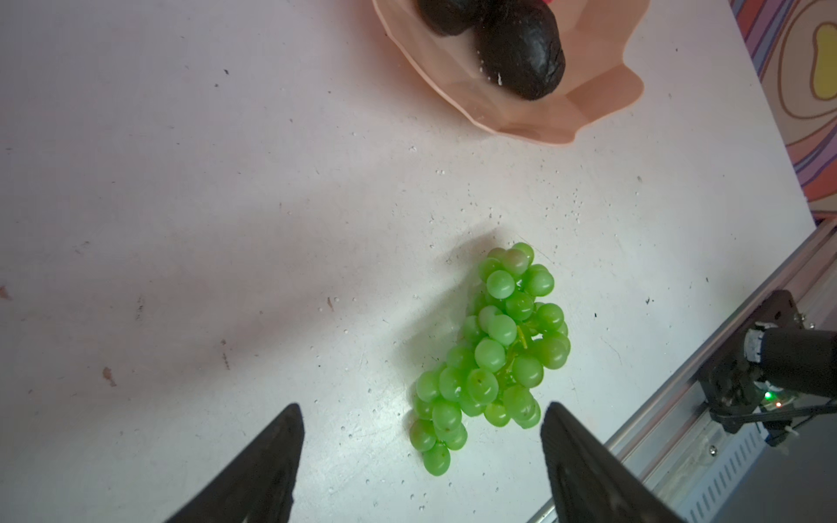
From the camera's perspective, should a hand pushing the dark avocado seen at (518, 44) sideways toward the gripper start on its left or right side? -> Right
As seen from the camera, a string stretched from the dark avocado to the gripper would run in which direction, right or left? -> Left
If air were blown at the peach bowl seen at (600, 86) from the outside inward toward the photo's middle, which way would the peach bowl seen at (600, 86) be pushed, left or right? -> Left
